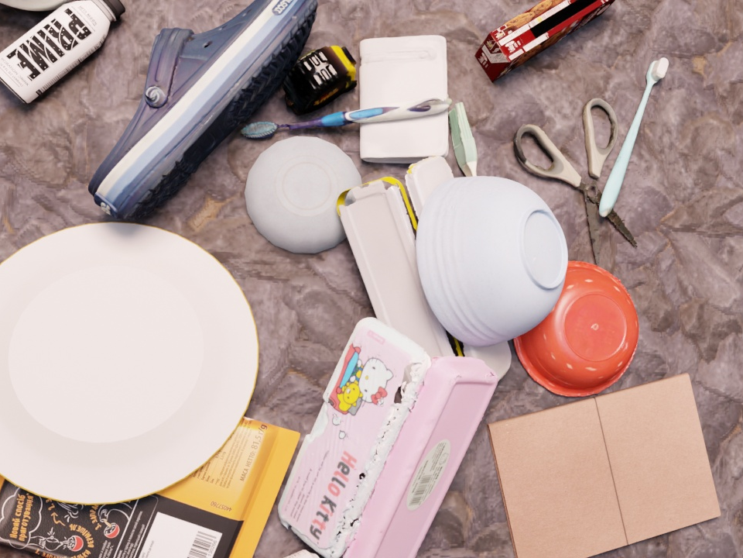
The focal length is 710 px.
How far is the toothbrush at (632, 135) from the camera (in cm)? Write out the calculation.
Edge pixels: (663, 57), (600, 215)
True size across the line of sight ≈ 16.8 cm
Size in pixels = √((663 - 600)² + (215 - 57)²) = 170 px
Distance from the camera = focal length × true size / size in pixels = 710 × 16.8 / 170 = 70.2 cm
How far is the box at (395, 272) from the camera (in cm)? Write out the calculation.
Edge pixels: (426, 157), (499, 379)
True size across the line of sight ≈ 20.7 cm
Size in pixels = √((499 - 426)² + (379 - 157)²) = 234 px
Distance from the camera = focal length × true size / size in pixels = 710 × 20.7 / 234 = 62.8 cm
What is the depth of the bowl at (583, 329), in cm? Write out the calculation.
Edge pixels: (621, 282), (546, 388)
True size across the line of sight ≈ 12.2 cm
Size in pixels = √((621 - 546)² + (388 - 282)²) = 130 px
Distance from the camera = focal length × true size / size in pixels = 710 × 12.2 / 130 = 66.6 cm
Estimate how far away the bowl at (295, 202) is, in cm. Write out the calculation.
Edge pixels: (245, 181), (362, 181)
True size across the line of sight ≈ 10.2 cm
Size in pixels = 362 - 245 = 117 px
Distance from the camera = focal length × true size / size in pixels = 710 × 10.2 / 117 = 61.9 cm
